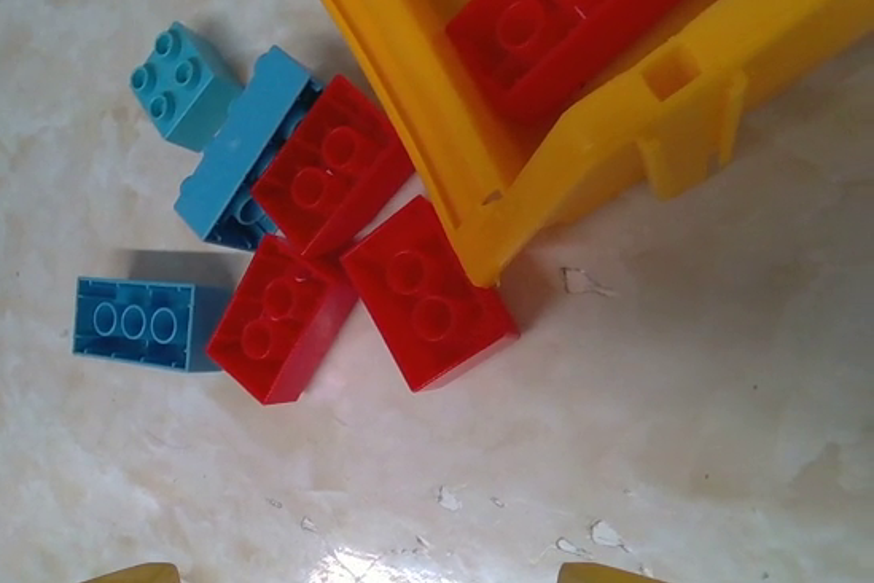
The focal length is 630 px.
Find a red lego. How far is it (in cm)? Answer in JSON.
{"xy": [440, 325], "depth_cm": 17.9}
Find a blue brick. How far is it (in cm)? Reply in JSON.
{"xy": [217, 206], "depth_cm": 20.5}
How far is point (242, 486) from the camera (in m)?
0.240
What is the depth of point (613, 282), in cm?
17.6
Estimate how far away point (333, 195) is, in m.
0.194
